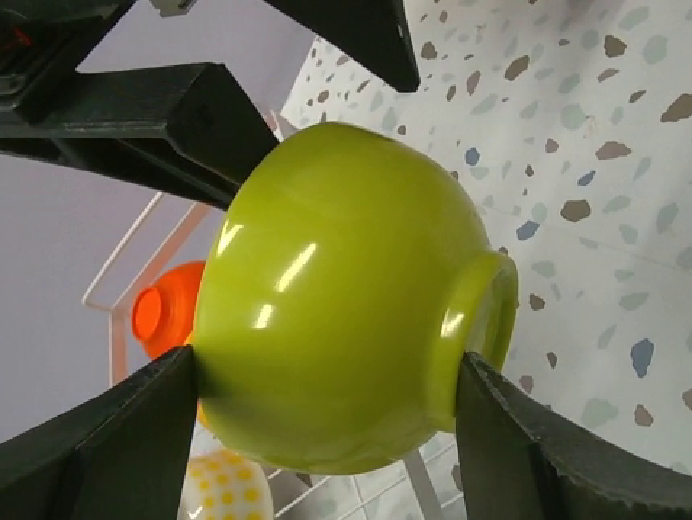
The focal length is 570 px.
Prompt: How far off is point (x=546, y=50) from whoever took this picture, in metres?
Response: 0.393 metres

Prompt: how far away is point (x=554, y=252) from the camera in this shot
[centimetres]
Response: 34.1 centimetres

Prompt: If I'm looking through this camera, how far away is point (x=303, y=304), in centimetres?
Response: 12.8 centimetres

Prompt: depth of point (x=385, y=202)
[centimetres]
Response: 13.5 centimetres

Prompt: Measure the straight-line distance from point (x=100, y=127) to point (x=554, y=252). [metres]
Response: 0.276 metres

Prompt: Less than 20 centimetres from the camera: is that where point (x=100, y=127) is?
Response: Yes

